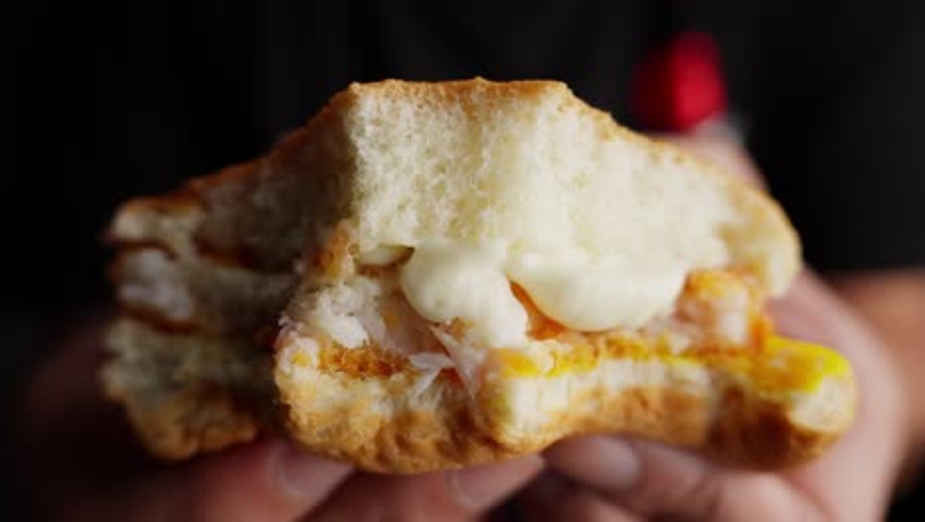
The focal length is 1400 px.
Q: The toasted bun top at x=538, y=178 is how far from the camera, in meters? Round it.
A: That's 0.18 m.
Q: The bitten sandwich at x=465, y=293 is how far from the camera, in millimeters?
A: Estimated at 180 mm.
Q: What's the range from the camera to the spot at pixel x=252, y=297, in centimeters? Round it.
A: 21 cm, roughly.
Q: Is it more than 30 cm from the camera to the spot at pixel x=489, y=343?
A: Nope
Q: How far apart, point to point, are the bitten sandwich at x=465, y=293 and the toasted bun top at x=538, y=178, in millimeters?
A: Around 18 mm.
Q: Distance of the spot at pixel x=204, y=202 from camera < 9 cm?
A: Nope
